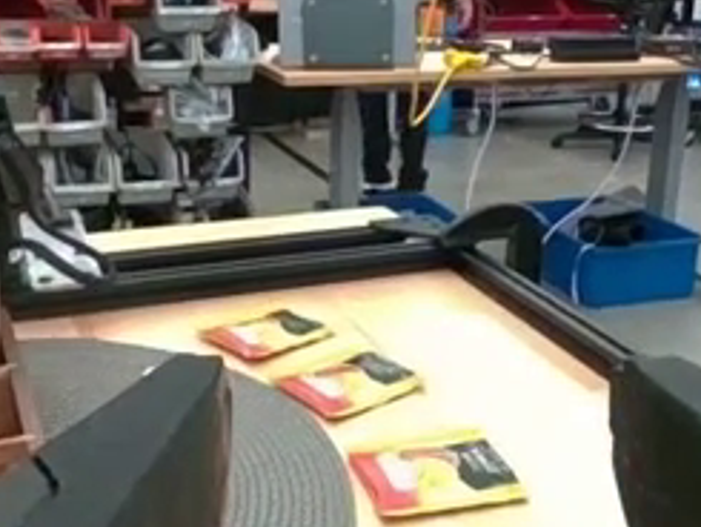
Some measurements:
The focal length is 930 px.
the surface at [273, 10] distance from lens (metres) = 2.36
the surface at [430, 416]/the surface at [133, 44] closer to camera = surface at [430, 416]
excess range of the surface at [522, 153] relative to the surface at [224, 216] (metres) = 1.73
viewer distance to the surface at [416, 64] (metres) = 2.30
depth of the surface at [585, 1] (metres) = 3.41
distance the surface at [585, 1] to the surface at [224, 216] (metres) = 1.85
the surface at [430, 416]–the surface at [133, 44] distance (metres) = 1.78
